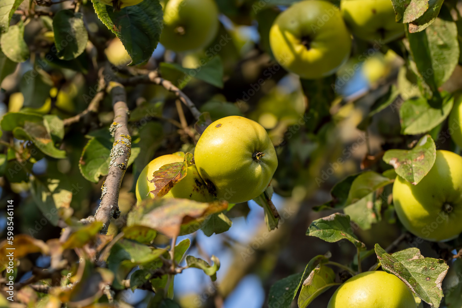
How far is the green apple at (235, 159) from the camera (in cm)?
195.2
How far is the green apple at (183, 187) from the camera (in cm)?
196.6
